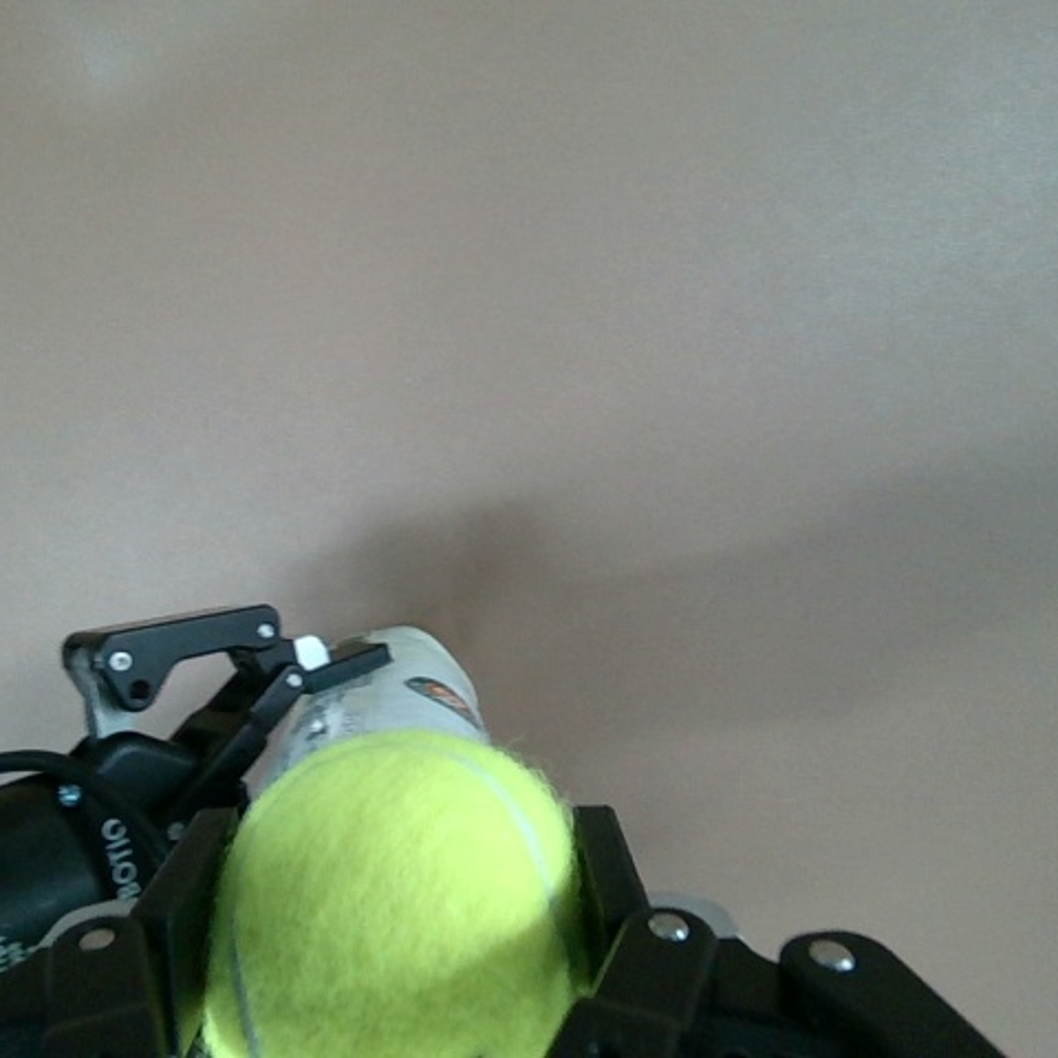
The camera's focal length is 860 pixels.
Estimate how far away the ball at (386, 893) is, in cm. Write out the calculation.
Real size ~ 5.4 cm
Edge pixels: (219, 893), (576, 893)
Size in the image = 576 - 219 = 357 px
Depth = focal length * real size / size in the image = 860 * 5.4 / 357 = 13.0 cm
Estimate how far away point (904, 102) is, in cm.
32.8
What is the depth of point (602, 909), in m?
0.121
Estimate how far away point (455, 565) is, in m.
0.396
